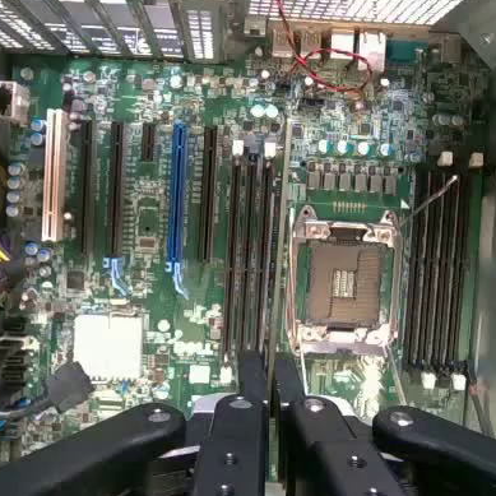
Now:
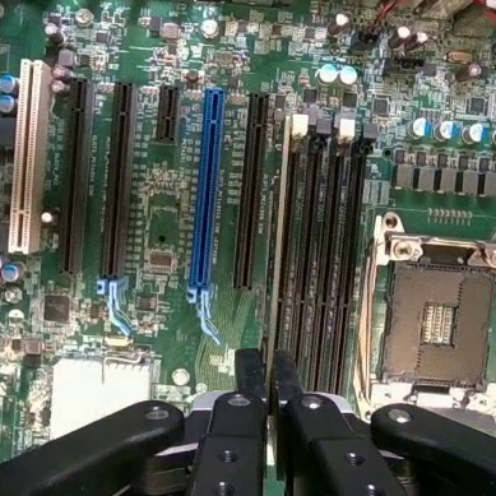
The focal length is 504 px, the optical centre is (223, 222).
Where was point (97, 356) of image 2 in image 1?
[104, 312]
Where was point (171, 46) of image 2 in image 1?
[149, 95]
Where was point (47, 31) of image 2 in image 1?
[64, 88]
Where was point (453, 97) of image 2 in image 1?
[348, 123]
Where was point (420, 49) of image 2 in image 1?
[323, 90]
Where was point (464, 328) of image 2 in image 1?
[362, 285]
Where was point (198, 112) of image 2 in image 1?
[169, 140]
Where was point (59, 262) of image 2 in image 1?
[76, 247]
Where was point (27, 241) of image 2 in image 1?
[55, 233]
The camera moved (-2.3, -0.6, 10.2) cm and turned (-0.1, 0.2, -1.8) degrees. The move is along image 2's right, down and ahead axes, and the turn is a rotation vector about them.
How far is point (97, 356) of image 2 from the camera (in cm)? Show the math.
Same point in image 1: (104, 312)
Lens distortion: small
Corrected for the turn = (104, 312) rotated by (0.1, -0.2, 1.8) degrees = (99, 307)
Disparity in y = 307 - 356 = -49 px
Pixels from centre = 307 - 222 = 85 px
Depth = (focal length * move down - pixels from centre * move ahead) / disparity = (504 * (-0.6) - 85 * 10.2) / (-49) = (-302.4 - 867) / (-49) = -1169.4 / (-49) = 23.9 cm
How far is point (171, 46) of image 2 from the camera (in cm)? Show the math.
Same point in image 1: (149, 95)
Lens distortion: small
Corrected for the turn = (149, 95) rotated by (0.1, -0.2, 1.8) degrees = (151, 92)
Disparity in y = 92 - 46 = 46 px
Pixels from centre = 92 - 222 = -130 px
Depth = (focal length * move down - pixels from centre * move ahead) / disparity = (504 * (-0.6) - (-130) * 10.2) / 46 = (-302.4 - (-1326)) / 46 = 1023.6 / 46 = 22.3 cm
